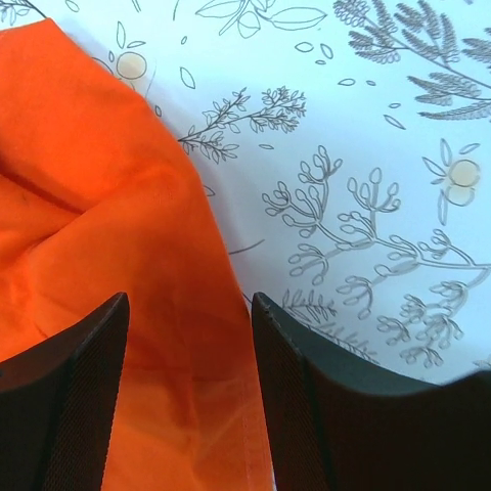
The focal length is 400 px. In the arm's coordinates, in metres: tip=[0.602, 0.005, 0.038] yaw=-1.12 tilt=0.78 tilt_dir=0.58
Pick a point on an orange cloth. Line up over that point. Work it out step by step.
Orange cloth: pixel (32, 193)
Spot straight below the gripper: (192, 296)
Offset right in the image ≈ -0.066 m
Offset up in the image ≈ 0.041 m
Image right, in the arm's axes = (cos(yaw), sin(yaw)) = (cos(-1.12), sin(-1.12)) = (0.436, -0.900)
Image up, in the arm's axes = (-sin(yaw), cos(yaw)) = (0.900, 0.436)
Move = offset right * image right + offset up * image up = -0.066 * (0.436, -0.900) + 0.041 * (0.900, 0.436) = (0.008, 0.077) m
New position = tip + move = (0.602, 0.005) + (0.008, 0.077) = (0.610, 0.082) m
Length of the move = sqrt(0.008^2 + 0.077^2) = 0.077 m
Already lined up (within 0.02 m)? 0.077 >= 0.02, so no
